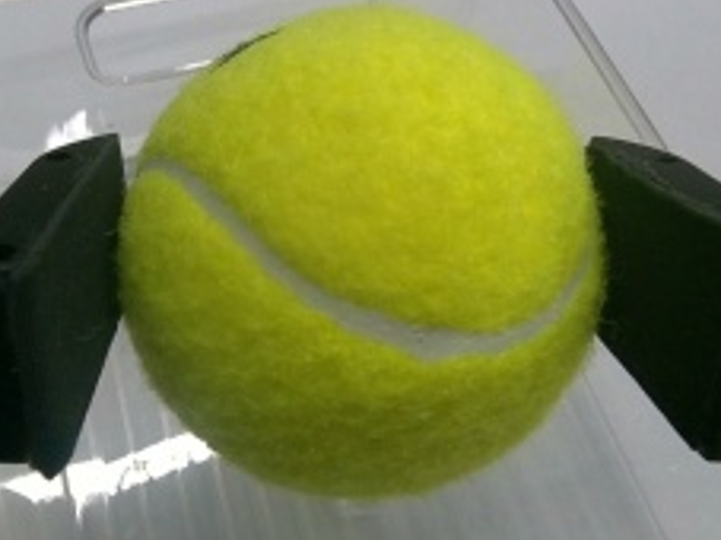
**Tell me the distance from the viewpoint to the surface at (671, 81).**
10.7 in

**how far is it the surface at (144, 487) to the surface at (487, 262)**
5.3 in

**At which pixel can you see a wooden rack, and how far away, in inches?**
no wooden rack visible

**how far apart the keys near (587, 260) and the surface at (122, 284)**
not in view

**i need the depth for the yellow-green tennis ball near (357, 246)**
3.2 in

